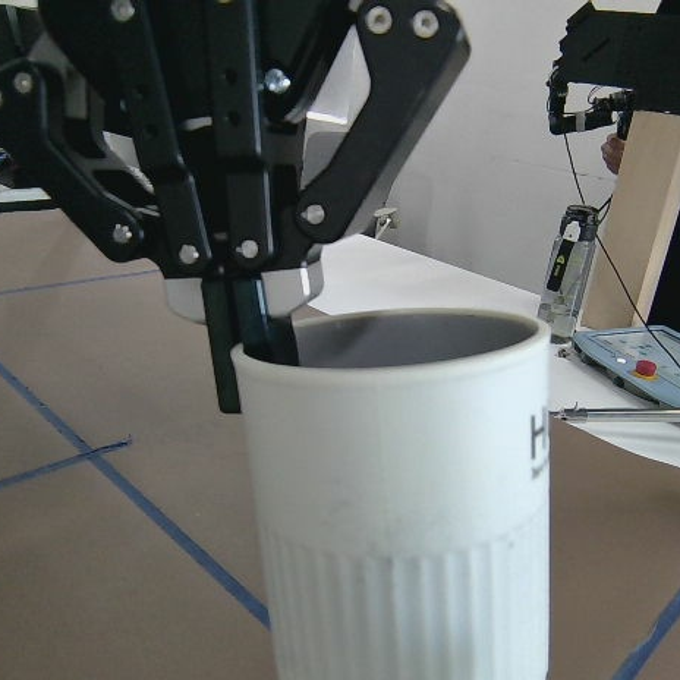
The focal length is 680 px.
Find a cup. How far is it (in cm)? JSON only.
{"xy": [399, 500], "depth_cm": 15.7}
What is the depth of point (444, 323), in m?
0.213
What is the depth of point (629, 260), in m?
1.225
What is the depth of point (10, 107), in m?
0.188
